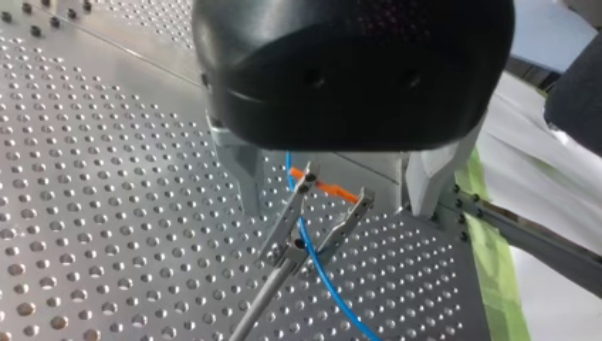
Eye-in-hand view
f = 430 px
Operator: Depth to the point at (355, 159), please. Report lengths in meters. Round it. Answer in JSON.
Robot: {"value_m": 0.51}
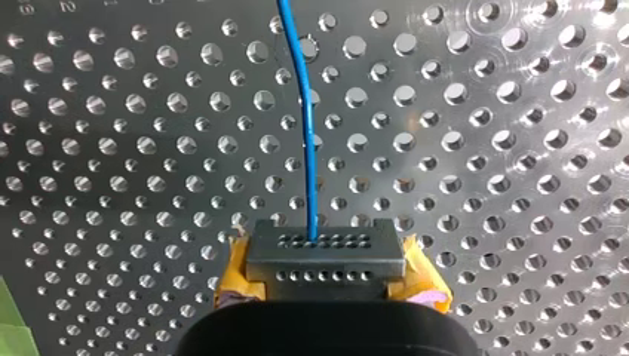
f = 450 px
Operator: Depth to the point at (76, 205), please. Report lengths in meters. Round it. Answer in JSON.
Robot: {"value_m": 0.24}
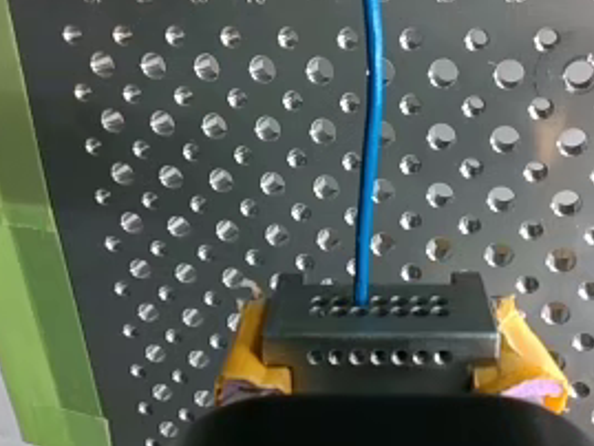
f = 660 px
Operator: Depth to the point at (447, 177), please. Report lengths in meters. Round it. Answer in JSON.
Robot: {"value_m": 0.21}
